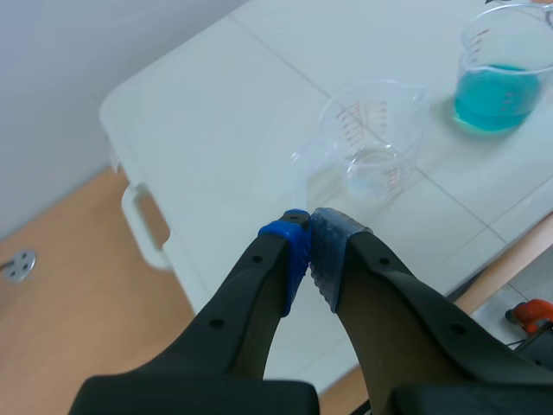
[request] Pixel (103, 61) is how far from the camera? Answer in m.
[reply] 0.651 m.
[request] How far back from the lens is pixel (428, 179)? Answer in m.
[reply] 0.350 m.
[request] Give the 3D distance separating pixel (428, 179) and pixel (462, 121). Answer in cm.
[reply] 7.8 cm.
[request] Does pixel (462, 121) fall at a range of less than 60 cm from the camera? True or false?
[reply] True.
